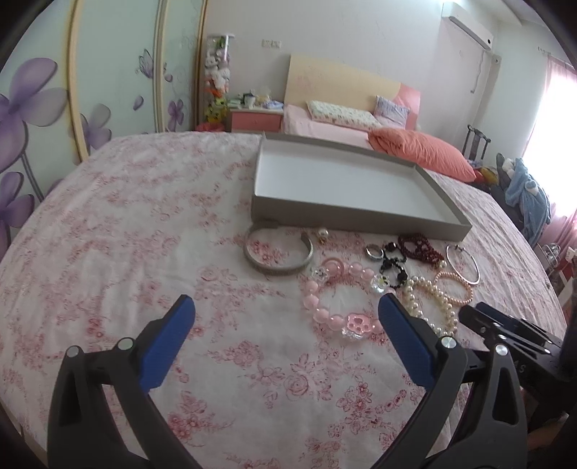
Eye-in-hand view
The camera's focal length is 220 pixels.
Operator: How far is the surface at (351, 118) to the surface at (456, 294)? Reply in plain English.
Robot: Around 71.1 inches.
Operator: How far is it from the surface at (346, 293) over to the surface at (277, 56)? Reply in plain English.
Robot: About 88.2 inches apart.
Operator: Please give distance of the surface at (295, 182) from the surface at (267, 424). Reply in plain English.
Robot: That's roughly 11.0 inches.
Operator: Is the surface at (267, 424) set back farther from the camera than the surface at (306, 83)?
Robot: nope
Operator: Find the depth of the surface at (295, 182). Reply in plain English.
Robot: Around 11.9 inches.
